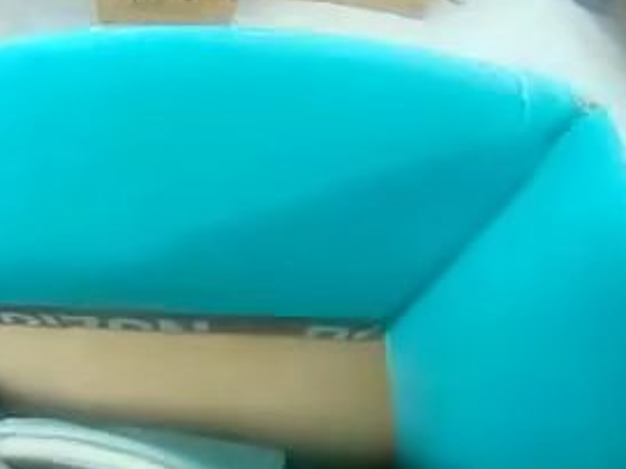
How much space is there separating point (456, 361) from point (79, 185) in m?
0.124

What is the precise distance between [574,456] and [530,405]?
21mm

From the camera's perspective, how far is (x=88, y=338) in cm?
18.6

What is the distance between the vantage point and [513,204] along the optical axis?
0.126 meters

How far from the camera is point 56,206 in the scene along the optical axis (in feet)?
0.383

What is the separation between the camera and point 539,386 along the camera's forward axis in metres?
0.108

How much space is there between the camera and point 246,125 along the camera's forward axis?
3.97 inches

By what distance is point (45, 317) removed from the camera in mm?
175

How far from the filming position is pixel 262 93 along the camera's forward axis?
0.093m

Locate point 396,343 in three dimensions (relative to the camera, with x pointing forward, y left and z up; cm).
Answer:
(20.0, -3.5, -4.5)

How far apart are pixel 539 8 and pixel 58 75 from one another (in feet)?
7.609

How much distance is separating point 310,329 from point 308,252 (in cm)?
6.1

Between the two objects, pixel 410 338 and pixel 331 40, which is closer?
pixel 331 40

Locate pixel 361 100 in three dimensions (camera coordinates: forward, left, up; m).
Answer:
(0.096, -0.010, 0.027)

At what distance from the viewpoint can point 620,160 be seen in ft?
0.292

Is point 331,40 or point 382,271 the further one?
point 382,271

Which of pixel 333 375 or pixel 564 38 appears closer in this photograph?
pixel 333 375
